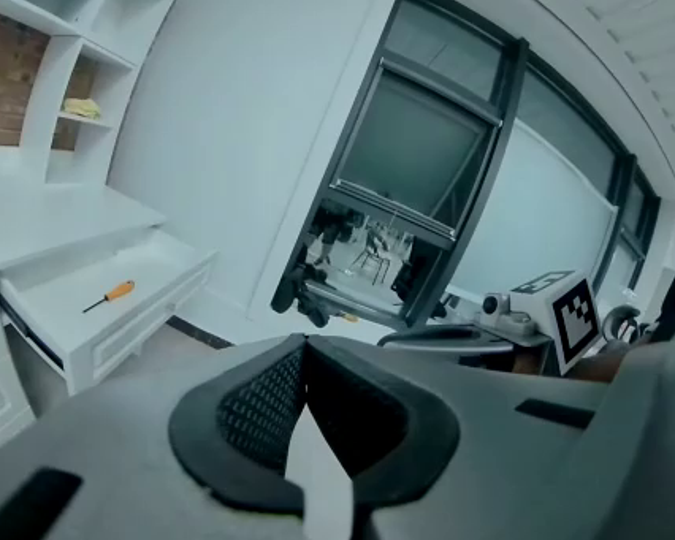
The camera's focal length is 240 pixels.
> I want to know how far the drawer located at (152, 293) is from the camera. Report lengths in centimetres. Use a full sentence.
The drawer located at (152, 293) sits 44.1 cm from the camera.
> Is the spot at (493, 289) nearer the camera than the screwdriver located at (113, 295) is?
No.
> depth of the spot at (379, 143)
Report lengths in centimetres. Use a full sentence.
The spot at (379, 143) lies at roughly 131.8 cm from the camera.
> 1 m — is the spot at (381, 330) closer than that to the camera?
No.
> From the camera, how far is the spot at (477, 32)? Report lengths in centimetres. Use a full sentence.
From the viewpoint of this photo, the spot at (477, 32) is 110.4 cm away.
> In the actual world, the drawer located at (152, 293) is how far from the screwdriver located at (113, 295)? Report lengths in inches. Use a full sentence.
A string stretched from the drawer located at (152, 293) to the screwdriver located at (113, 295) would measure 6.3 in.
